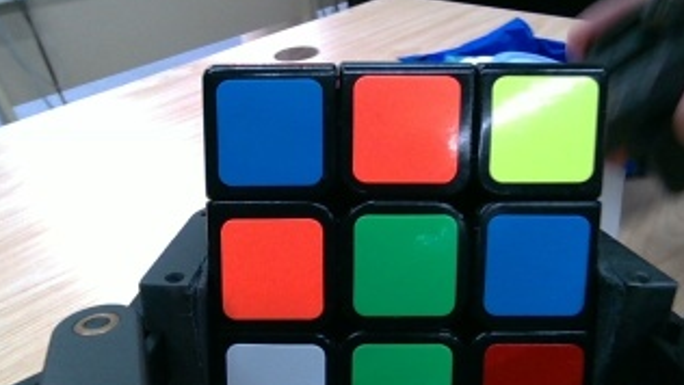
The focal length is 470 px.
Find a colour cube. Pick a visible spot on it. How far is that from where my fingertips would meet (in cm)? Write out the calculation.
Where the fingertips would meet: at (374, 235), depth ≈ 11.2 cm
Colour cube: at (405, 174), depth ≈ 7.4 cm
Ahead = object depth − fingertip depth = 7.4 − 11.2 = -3.8 cm
Right of the fingertips ≈ 0.2 cm
Down from the fingertips ≈ -1.0 cm
Straight-line distance = √(ahead² + right² + down²) = √((-3.8)² + 0.2² + (-1.0)²) = 3.9 cm
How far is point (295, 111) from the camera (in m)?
0.073
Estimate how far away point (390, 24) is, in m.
0.552
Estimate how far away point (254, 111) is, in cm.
7.4
